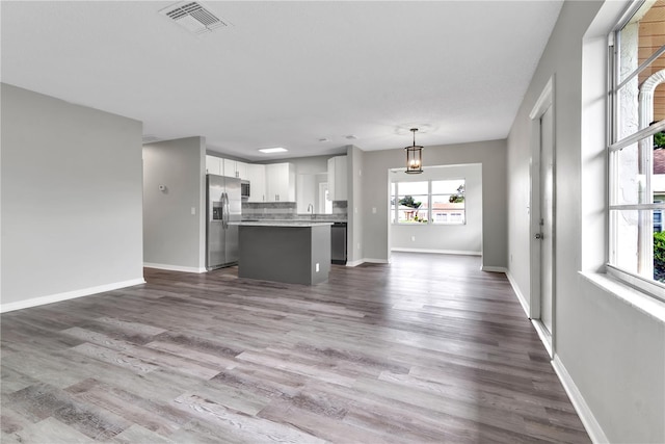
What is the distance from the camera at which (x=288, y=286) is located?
15.5ft

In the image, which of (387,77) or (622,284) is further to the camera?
(387,77)

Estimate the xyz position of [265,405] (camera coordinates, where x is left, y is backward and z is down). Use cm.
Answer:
(37, -176, 102)

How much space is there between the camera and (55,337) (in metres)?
2.73

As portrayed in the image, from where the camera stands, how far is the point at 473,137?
587cm

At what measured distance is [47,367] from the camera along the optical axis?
2189 mm

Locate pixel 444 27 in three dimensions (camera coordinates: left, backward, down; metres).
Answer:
(-0.85, -2.41, -1.48)

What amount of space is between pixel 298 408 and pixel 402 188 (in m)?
8.29

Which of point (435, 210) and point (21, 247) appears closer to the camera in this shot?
point (21, 247)

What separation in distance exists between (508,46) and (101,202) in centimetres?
510

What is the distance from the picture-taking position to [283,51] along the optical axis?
9.08ft

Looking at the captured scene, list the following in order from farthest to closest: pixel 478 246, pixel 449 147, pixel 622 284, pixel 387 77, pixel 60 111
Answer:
1. pixel 478 246
2. pixel 449 147
3. pixel 60 111
4. pixel 387 77
5. pixel 622 284

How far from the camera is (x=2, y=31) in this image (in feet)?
8.07

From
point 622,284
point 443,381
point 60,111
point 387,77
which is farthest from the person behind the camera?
point 60,111

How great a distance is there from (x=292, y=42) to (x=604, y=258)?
260cm

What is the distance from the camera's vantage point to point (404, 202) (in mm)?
9445

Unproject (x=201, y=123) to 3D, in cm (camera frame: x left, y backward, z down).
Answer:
(206, -497, -155)

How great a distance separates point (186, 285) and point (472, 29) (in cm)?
471

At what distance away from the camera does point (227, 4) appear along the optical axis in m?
2.15

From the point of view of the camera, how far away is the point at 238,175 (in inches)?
289

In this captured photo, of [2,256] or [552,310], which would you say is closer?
[552,310]

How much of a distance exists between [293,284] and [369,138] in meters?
3.04

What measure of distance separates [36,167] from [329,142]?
173 inches
